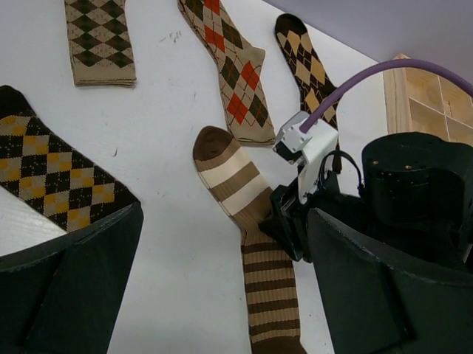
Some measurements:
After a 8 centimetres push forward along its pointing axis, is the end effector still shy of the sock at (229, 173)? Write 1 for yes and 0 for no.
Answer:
1
